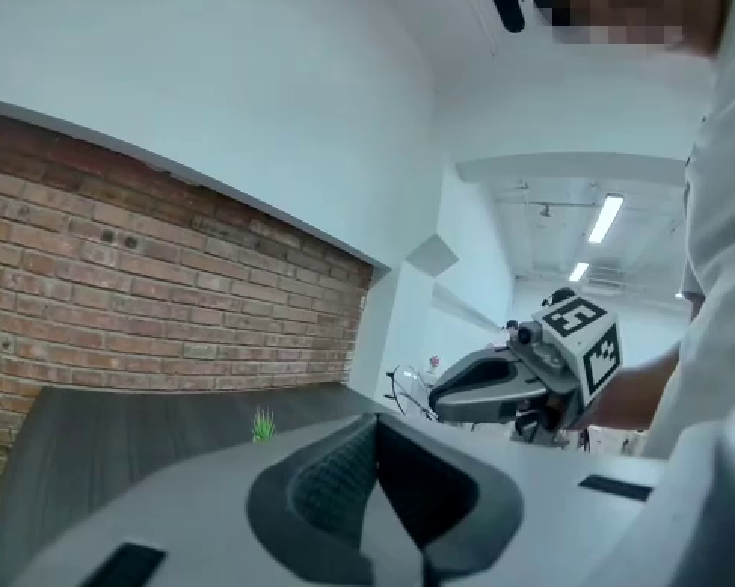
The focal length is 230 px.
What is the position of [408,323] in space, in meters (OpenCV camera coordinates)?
(0.237, 0.176, 1.306)

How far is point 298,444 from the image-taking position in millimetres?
72

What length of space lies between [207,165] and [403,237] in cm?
95.3

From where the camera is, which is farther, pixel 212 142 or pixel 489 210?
pixel 489 210

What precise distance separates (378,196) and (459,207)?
58.3 centimetres

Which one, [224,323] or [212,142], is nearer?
[212,142]

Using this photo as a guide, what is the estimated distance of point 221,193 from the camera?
670 mm

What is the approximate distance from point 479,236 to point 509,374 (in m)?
2.690

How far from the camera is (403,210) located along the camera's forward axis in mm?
1248

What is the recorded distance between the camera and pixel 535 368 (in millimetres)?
180

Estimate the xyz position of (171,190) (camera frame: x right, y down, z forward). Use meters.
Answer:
(-0.605, -0.321, 0.548)

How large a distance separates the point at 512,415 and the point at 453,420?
5.4 cm

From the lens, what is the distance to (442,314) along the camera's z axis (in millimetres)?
2218

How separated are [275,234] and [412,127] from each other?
110.4cm

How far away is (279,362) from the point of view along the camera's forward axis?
919 mm

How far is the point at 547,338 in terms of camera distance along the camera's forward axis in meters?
0.188

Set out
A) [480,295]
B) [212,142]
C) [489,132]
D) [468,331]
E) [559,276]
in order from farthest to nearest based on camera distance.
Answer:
1. [559,276]
2. [468,331]
3. [480,295]
4. [489,132]
5. [212,142]

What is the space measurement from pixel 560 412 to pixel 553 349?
6.1 centimetres

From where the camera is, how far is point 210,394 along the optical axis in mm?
681

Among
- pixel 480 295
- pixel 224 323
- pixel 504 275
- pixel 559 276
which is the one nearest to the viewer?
pixel 224 323

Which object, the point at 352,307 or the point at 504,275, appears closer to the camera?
the point at 352,307

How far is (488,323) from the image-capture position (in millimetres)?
3519

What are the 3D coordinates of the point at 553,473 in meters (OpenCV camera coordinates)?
(0.051, 0.049, 0.042)
